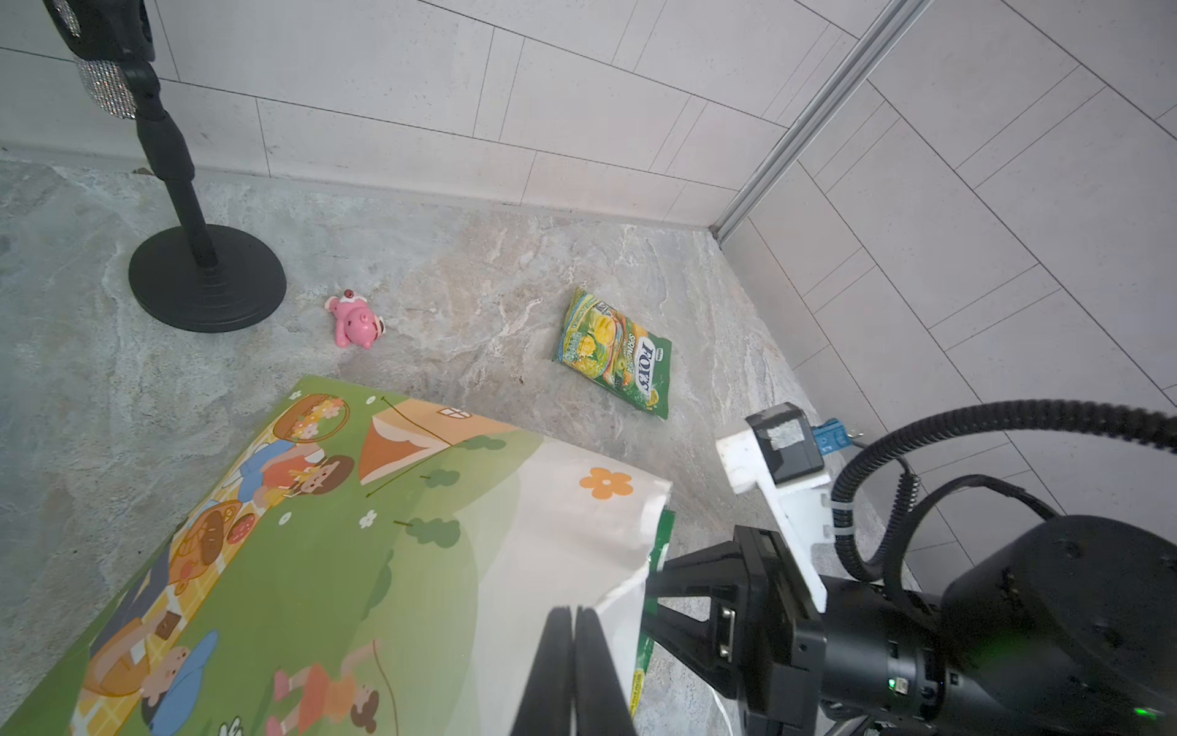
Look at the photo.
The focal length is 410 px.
To help someone find the outer green-yellow packet @ 623,356, should I tell them to look right of the tiny pink toy @ 357,325 in the image?
=> Yes
Which side of the frame, left or right, would you cut away to lose the outer green-yellow packet @ 623,356 while keeping the tiny pink toy @ 357,325?
=> Right
